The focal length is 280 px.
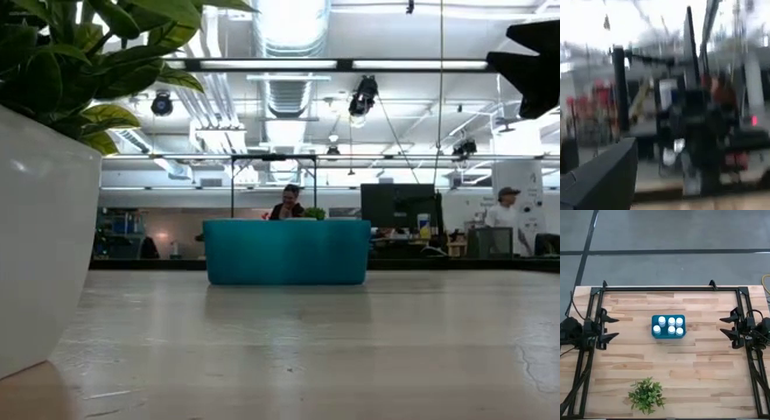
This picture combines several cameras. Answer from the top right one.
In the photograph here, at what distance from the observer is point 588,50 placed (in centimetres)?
407.6

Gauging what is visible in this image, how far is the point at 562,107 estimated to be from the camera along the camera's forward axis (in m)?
4.256

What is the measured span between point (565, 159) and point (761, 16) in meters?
3.289

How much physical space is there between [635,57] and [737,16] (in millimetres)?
2782

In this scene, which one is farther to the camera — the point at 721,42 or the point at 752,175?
the point at 721,42

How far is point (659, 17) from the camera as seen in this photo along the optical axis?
3.814m

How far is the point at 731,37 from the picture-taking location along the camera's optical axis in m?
3.729

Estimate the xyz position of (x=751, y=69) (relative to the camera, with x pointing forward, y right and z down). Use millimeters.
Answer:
(3732, 1194, -489)

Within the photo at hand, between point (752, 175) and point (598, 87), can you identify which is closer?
point (752, 175)

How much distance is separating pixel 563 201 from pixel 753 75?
390.5 centimetres

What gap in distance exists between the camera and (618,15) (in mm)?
3934

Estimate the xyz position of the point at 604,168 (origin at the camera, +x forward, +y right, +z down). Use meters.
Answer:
(0.078, -0.017, 0.018)

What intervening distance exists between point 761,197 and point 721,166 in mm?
137

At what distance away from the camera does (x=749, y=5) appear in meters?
3.600

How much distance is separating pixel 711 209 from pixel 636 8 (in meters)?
3.598

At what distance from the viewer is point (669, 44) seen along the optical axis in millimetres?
3847

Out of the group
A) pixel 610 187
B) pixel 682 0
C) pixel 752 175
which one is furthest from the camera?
pixel 682 0

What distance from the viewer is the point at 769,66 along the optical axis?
144.33 inches

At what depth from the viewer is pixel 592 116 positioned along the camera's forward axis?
13.811 feet

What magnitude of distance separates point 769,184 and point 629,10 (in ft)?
11.751

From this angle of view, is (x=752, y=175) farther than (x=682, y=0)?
No

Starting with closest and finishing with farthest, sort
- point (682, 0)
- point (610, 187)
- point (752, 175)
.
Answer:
point (610, 187) → point (752, 175) → point (682, 0)

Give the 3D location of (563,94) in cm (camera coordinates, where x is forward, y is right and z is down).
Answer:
(421.5, -150.3, -16.2)
